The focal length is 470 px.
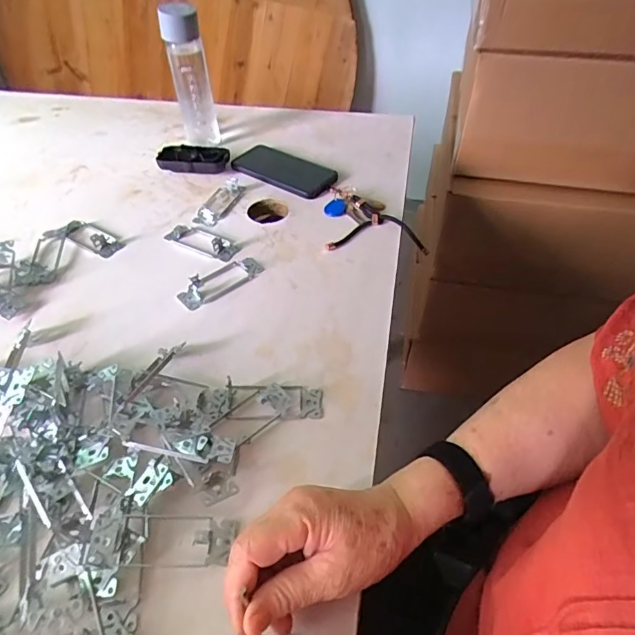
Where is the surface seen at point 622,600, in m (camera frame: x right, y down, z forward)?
(0.128, 0.119, 0.200)

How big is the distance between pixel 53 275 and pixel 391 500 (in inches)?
19.24

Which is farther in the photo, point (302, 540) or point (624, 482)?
point (302, 540)

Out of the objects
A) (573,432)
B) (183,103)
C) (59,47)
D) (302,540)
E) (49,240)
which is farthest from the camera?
(59,47)

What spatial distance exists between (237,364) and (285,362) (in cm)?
4.9

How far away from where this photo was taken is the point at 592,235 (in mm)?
833

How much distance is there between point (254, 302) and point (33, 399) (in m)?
0.240

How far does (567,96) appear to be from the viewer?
0.696m

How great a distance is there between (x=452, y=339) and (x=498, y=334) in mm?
102

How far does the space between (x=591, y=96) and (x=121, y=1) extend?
131.7 cm

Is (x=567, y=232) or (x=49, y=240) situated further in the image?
(x=567, y=232)

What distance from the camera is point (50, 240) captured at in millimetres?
626

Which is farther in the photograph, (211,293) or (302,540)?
(211,293)

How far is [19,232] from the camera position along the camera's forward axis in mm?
645

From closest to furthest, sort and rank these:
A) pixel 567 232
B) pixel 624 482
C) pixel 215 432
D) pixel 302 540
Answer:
pixel 624 482
pixel 302 540
pixel 215 432
pixel 567 232

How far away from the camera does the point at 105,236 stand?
62.2cm

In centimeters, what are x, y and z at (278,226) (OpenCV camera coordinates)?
(-5.3, -12.3, 64.2)

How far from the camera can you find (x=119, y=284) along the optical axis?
0.575 metres

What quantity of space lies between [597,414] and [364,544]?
19.4 cm

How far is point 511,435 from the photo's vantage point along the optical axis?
13.83 inches

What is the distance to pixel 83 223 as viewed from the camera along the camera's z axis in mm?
653

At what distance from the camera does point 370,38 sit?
133.1 cm

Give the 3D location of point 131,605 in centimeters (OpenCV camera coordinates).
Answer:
(-13.5, 20.8, 34.3)
